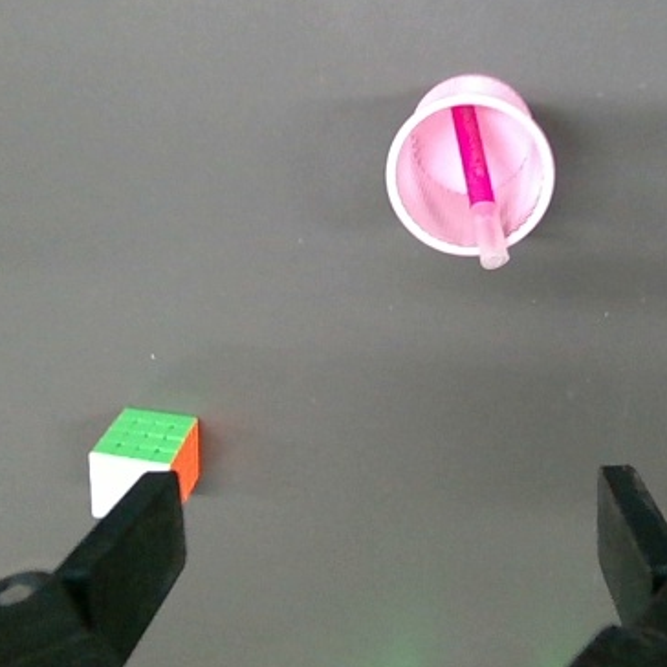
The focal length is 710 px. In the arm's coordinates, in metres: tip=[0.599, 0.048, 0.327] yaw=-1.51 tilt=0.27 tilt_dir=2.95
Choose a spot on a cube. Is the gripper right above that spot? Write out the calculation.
Cube: at (145, 440)
Going straight down, the gripper lands at: (455, 169)
Error right in the image ≈ -0.234 m
Error up in the image ≈ -0.202 m
Image right, in the arm's axes = (cos(yaw), sin(yaw)) = (cos(-1.51), sin(-1.51)) = (0.061, -0.998)
Image up, in the arm's axes = (-sin(yaw), cos(yaw)) = (0.998, 0.061)
Move = error right × image right + error up × image up = -0.234 × (0.061, -0.998) + (-0.202) × (0.998, 0.061) = (-0.216, 0.221) m
Target = tip + move = (0.599, 0.048) + (-0.216, 0.221) = (0.383, 0.269) m
Distance to move = √((-0.216)² + 0.221²) = 0.309 m
Lined up (within 0.02 m)? 0.309 ≥ 0.02, so no
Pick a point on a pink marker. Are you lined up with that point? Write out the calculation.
Pink marker: at (488, 220)
Going straight down, the gripper lands at: (455, 169)
Error right in the image ≈ 0.022 m
Error up in the image ≈ -0.007 m
Image right, in the arm's axes = (cos(yaw), sin(yaw)) = (cos(-1.51), sin(-1.51)) = (0.061, -0.998)
Image up, in the arm's axes = (-sin(yaw), cos(yaw)) = (0.998, 0.061)
Move = error right × image right + error up × image up = 0.022 × (0.061, -0.998) + (-0.007) × (0.998, 0.061) = (-0.006, -0.022) m
Target = tip + move = (0.599, 0.048) + (-0.006, -0.022) = (0.593, 0.026) m
Distance to move = √((-0.006)² + (-0.022)²) = 0.023 m
Lined up (within 0.02 m)? 0.023 ≥ 0.02, so no
